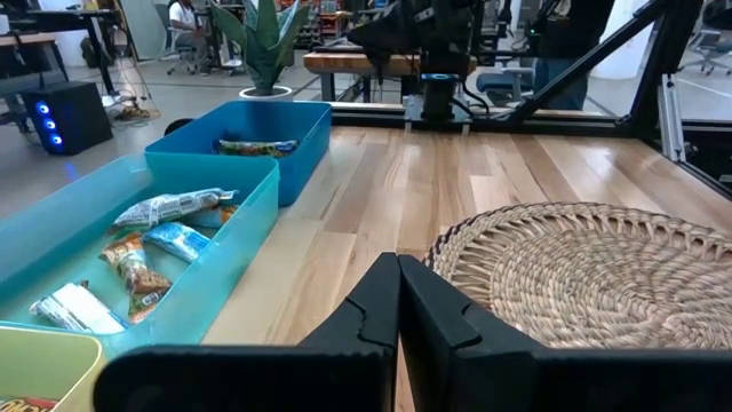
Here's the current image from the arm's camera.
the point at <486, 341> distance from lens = 5.9 centimetres.
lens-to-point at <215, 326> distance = 28.2 centimetres.
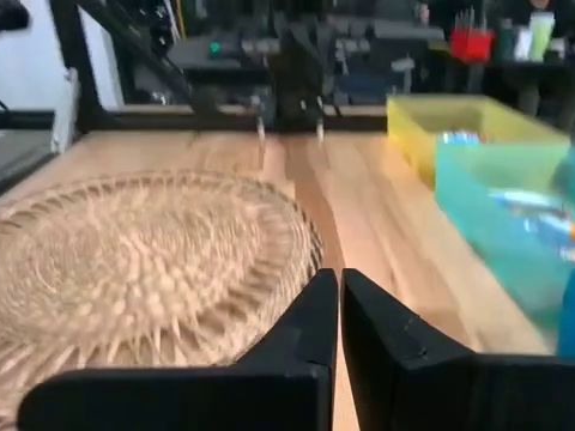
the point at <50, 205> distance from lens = 44.6 centimetres.
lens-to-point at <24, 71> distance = 278.6 centimetres.
